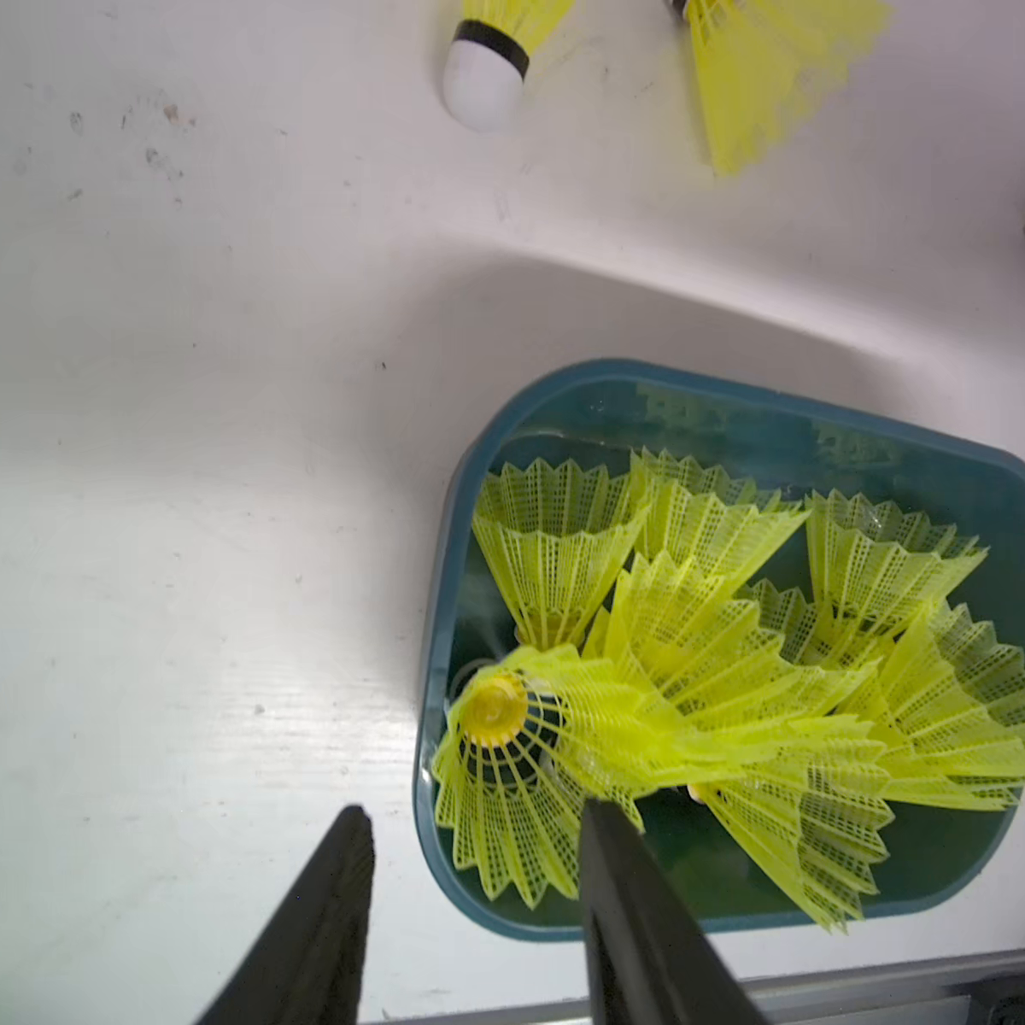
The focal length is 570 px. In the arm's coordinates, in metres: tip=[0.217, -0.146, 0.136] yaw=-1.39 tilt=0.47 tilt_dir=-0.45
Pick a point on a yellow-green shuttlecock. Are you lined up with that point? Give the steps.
Yellow-green shuttlecock: at (776, 51)
Where the gripper would land: (416, 680)
Error right in the picture ≈ 0.139 m
Error up in the picture ≈ 0.191 m
Picture right, in the arm's axes = (cos(yaw), sin(yaw)) = (cos(-1.39), sin(-1.39)) = (0.180, -0.984)
Picture up, in the arm's axes = (-sin(yaw), cos(yaw)) = (0.984, 0.180)
Move = error right × picture right + error up × picture up = 0.139 × (0.180, -0.984) + 0.191 × (0.984, 0.180) = (0.213, -0.102) m
Goal = tip + move = (0.217, -0.146) + (0.213, -0.102) = (0.430, -0.248) m
Length of the move = √(0.213² + (-0.102)²) = 0.236 m
Lined up (within 0.02 m)? 0.236 ≥ 0.02, so no
